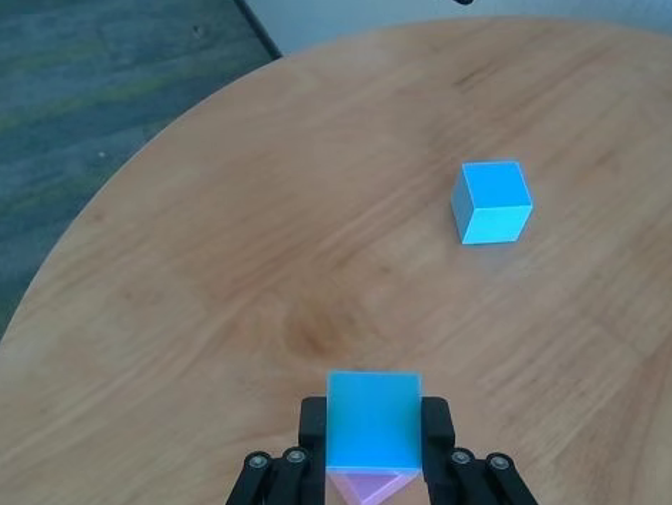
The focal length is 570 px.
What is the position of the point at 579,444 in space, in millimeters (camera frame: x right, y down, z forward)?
(106, 83, 240)

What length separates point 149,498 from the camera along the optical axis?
0.22 m

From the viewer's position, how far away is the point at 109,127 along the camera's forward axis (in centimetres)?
140.3

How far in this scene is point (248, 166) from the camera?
1.080 feet

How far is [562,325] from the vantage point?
0.27 meters

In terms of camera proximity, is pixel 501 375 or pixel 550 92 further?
pixel 550 92

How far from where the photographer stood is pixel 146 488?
22.6 cm

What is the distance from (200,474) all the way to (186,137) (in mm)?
198

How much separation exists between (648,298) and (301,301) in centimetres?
17.6

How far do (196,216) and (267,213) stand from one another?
39mm

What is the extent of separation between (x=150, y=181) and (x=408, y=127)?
0.517ft

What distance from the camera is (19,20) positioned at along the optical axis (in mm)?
1639

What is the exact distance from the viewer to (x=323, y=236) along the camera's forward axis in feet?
0.99

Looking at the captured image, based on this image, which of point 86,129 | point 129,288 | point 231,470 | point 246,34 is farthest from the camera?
point 246,34

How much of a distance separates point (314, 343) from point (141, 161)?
0.504 ft

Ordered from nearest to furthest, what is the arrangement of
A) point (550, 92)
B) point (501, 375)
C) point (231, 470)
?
point (231, 470) < point (501, 375) < point (550, 92)

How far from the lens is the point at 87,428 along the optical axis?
0.785 feet

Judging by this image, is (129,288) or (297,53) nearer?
(129,288)

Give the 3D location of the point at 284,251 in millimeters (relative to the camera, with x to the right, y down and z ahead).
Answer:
(-27, 0, 295)

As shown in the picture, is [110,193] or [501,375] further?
[110,193]

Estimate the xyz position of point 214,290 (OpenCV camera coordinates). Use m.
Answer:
(-0.060, 0.019, 0.280)

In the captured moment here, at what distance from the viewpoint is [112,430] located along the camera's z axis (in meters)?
0.24

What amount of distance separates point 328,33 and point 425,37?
0.79m
